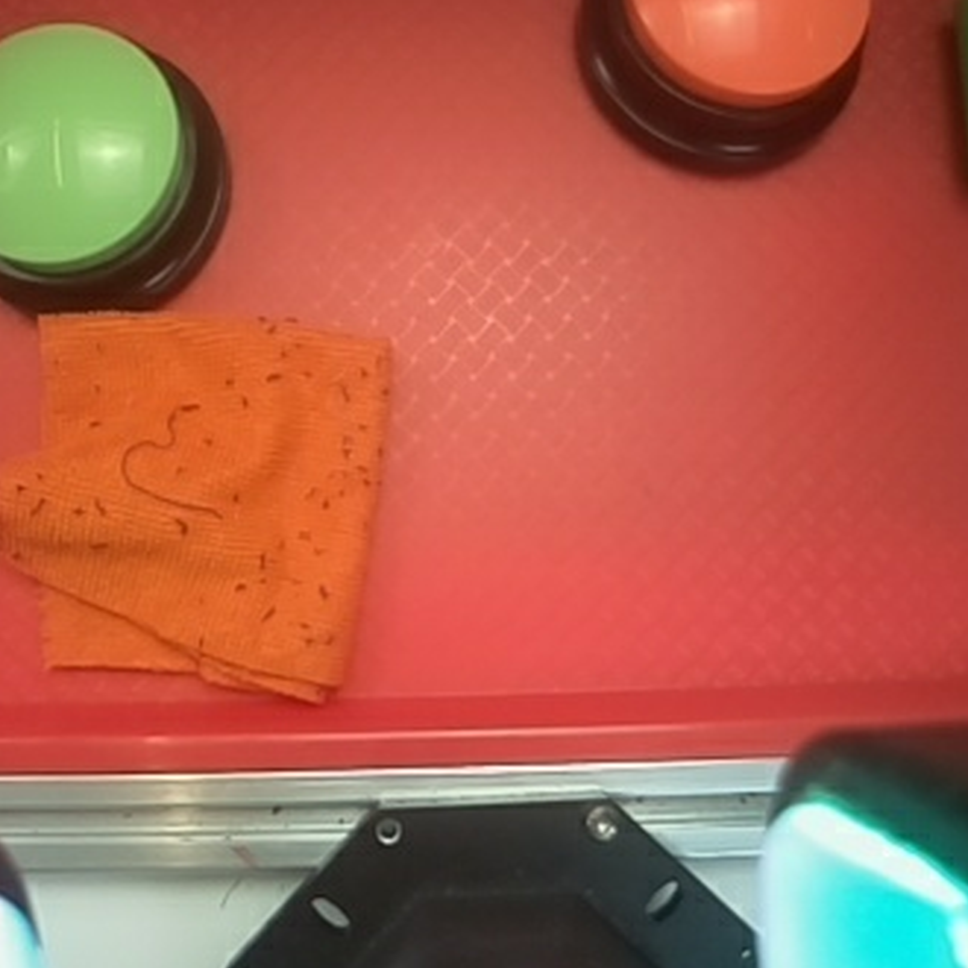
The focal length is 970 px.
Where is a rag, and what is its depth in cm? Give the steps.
Location: (200, 500)
Edges: (160, 670), (208, 318)
Size in the image = √((208 - 160)² + (670 - 318)²) = 355 px
True size ≈ 10.1 cm
Depth = focal length · true size / size in the image = 970 · 10.1 / 355 = 27.6 cm
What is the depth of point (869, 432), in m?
0.291
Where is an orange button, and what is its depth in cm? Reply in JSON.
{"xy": [740, 1], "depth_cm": 25.7}
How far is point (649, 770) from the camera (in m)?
0.279
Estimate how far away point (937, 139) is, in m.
0.297
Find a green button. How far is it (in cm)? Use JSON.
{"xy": [68, 156], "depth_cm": 25.6}
